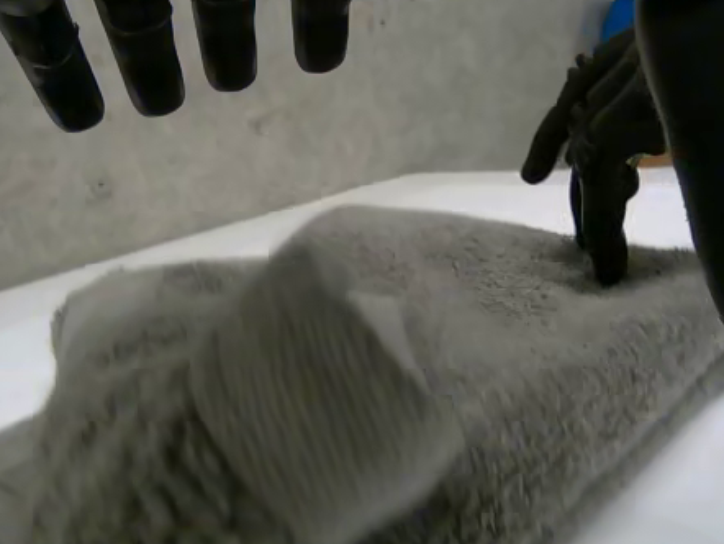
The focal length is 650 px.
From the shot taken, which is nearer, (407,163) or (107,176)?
(107,176)

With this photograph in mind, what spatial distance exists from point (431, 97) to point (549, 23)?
0.344 metres

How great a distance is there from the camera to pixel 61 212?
615mm

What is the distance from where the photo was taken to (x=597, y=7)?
124.8cm

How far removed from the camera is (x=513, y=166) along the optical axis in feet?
3.670

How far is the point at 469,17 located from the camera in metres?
0.996

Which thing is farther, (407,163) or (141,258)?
(407,163)

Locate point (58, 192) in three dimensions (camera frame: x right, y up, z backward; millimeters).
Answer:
(-291, 76, -611)

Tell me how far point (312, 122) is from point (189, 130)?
0.172 metres

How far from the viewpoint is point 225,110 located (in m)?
0.728

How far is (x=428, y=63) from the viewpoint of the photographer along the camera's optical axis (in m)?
0.946

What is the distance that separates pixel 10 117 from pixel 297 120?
0.328 metres

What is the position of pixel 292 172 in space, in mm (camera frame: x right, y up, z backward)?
(-86, 122, -800)

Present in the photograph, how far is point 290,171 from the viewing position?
2.619ft

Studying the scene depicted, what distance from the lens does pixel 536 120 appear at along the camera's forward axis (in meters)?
1.155

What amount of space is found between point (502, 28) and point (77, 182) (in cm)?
73.1

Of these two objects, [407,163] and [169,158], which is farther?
[407,163]
